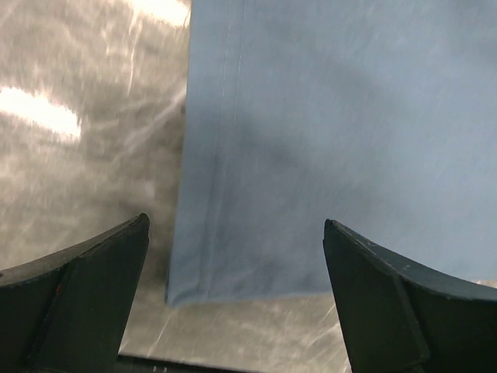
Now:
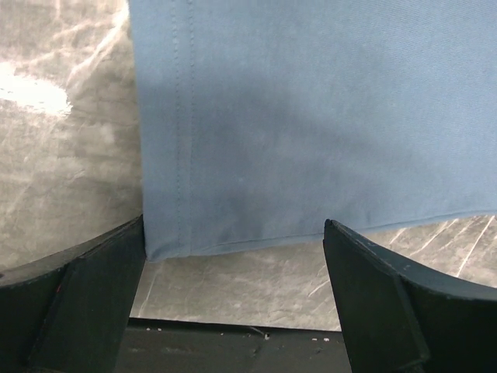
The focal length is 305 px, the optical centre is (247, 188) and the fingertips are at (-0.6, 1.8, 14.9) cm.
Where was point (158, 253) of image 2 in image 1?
[178, 299]
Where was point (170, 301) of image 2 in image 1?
[179, 342]
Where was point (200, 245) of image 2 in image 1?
[217, 293]
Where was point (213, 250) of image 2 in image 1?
[227, 298]
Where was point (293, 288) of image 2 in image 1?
[293, 338]
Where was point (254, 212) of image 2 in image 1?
[267, 266]
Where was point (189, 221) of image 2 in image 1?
[209, 270]
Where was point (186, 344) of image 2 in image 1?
out of view
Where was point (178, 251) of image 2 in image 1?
[196, 298]
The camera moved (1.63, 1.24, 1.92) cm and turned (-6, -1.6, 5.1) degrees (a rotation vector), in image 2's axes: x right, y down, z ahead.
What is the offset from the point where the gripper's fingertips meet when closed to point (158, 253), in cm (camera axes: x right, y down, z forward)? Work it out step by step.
In image 1: (178, 299)
Lens distortion: small
Without the rotation = (178, 299) rotated by (6, 1.6, -5.1) degrees = (197, 269)
Parallax in x = 197 - 158 = 39 px
Pixels from centre = 197 - 247 = -50 px
Depth = (focal length · move right - pixels from centre · move ahead) / parallax = (305 · 1.63 - (-50) · 1.92) / 39 = (497.15 - (-96)) / 39 = 593.15 / 39 = 15.2 cm
Right of the camera = (x - centre x) · depth / focal length = (158 - 247) · 15.2 / 305 = -4.4 cm
Down from the camera = (y - centre y) · depth / focal length = (253 - 188) · 15.2 / 305 = 3.2 cm
From the fingertips = (right, down, depth) - fingertips = (-4.4, 3.2, 15.2) - (-0.6, 1.8, 14.9) = (-3.8, 1.4, 0.3) cm
Between the fingers? maybe
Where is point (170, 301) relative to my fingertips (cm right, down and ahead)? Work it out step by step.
In image 1: (179, 342)
Lens distortion: small
Without the rotation = (179, 342) rotated by (6, 1.6, -5.1) degrees = (203, 308)
Parallax in x = 203 - 170 = 33 px
Pixels from centre = 203 - 247 = -44 px
Depth = (focal length · move right - pixels from centre · move ahead) / parallax = (305 · 1.63 - (-44) · 1.92) / 33 = (497.15 - (-84.48)) / 33 = 581.63 / 33 = 17.6 cm
Right of the camera = (x - centre x) · depth / focal length = (170 - 247) · 17.6 / 305 = -4.4 cm
Down from the camera = (y - centre y) · depth / focal length = (301 - 188) · 17.6 / 305 = 6.5 cm
From the fingertips = (right, down, depth) - fingertips = (-4.4, 6.5, 17.6) - (-0.6, 1.8, 14.9) = (-3.8, 4.7, 2.7) cm
Between the fingers? no
